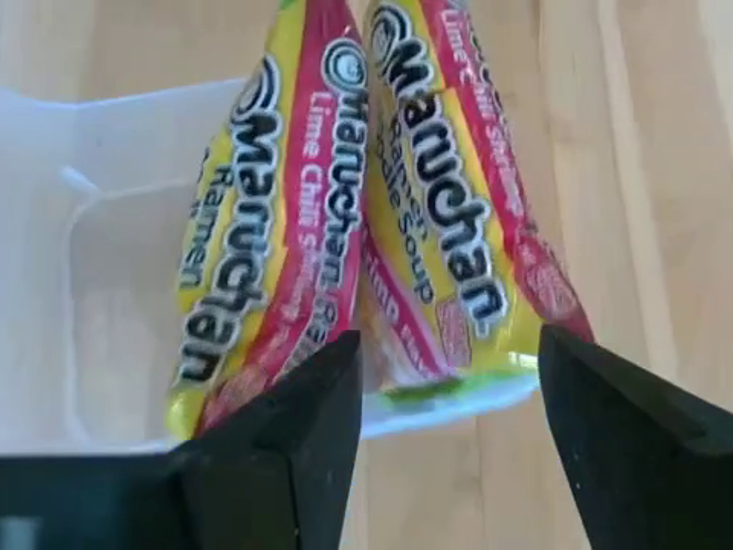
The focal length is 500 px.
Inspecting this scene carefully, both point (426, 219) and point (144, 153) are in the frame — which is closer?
point (426, 219)

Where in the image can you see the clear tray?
[17, 275]

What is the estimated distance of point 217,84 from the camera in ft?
0.842

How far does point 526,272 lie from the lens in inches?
4.40

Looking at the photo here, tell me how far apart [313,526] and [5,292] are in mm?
225

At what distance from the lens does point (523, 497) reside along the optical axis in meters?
0.202

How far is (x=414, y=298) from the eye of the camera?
0.402 feet

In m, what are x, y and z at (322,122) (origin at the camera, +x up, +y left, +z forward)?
(0.040, 0.011, 0.132)

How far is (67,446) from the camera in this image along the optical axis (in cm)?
21.3

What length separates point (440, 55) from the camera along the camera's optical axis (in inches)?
5.13

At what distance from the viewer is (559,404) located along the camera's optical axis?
0.090 meters

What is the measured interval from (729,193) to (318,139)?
8.67 inches

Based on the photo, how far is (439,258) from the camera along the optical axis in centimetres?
11.9

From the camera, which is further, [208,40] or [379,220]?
[208,40]

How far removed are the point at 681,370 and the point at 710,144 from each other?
11.9 centimetres

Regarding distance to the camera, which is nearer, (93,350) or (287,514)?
(287,514)

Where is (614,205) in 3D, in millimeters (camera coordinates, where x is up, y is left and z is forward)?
(34, -122, 235)

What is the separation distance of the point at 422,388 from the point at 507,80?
0.196 m
